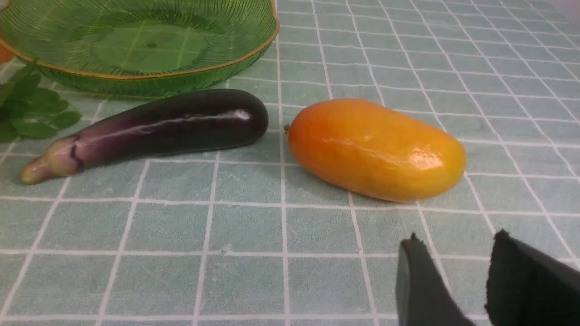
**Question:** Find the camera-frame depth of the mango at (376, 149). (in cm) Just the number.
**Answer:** 26.1

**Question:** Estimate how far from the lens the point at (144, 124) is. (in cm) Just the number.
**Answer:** 28.2

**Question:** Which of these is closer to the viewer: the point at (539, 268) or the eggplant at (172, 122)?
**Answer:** point at (539, 268)

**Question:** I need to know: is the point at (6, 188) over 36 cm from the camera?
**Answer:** no

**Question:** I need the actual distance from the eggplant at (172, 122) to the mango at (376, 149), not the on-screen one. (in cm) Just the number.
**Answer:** 14.1

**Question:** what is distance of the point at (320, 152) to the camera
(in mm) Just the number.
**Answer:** 269

